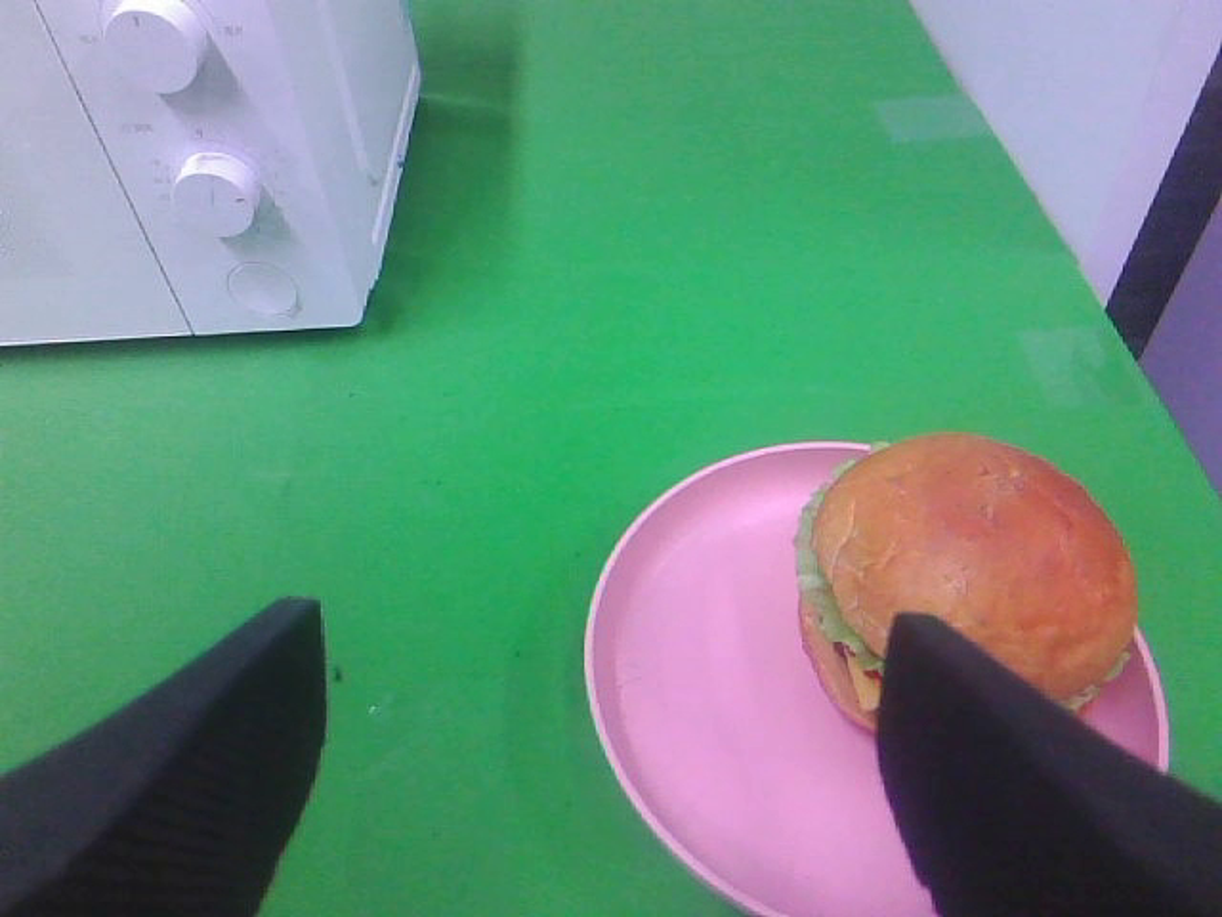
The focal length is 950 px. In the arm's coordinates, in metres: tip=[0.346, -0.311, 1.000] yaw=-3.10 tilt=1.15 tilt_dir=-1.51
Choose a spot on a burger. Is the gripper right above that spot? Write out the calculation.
Burger: pixel (967, 545)
Where the gripper would land: below the image
Gap right in the image ≈ 0.113 m
Gap up in the image ≈ 0.128 m
Image right, in the arm's axes = (cos(yaw), sin(yaw)) = (cos(-3.10), sin(-3.10)) = (-0.999, -0.042)
Image up, in the arm's axes = (-sin(yaw), cos(yaw)) = (0.042, -0.999)
Move = gap right × image right + gap up × image up = 0.113 × (-0.999, -0.042) + 0.128 × (0.042, -0.999) = (-0.108, -0.133) m
Target = tip + move = (0.346, -0.311) + (-0.108, -0.133) = (0.238, -0.444) m
Length of the move = √((-0.108)² + (-0.133)²) = 0.171 m
Lined up (within 0.02 m)? 0.171 ≥ 0.02, so no
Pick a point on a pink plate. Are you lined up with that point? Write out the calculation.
Pink plate: pixel (705, 690)
Where the gripper would land: below the image
Gap right in the image ≈ 0.033 m
Gap up in the image ≈ 0.133 m
Image right, in the arm's axes = (cos(yaw), sin(yaw)) = (cos(-3.10), sin(-3.10)) = (-0.999, -0.042)
Image up, in the arm's axes = (-sin(yaw), cos(yaw)) = (0.042, -0.999)
Move = gap right × image right + gap up × image up = 0.033 × (-0.999, -0.042) + 0.133 × (0.042, -0.999) = (-0.027, -0.134) m
Target = tip + move = (0.346, -0.311) + (-0.027, -0.134) = (0.319, -0.445) m
Length of the move = √((-0.027)² + (-0.134)²) = 0.137 m
Lined up (within 0.02 m)? 0.137 ≥ 0.02, so no
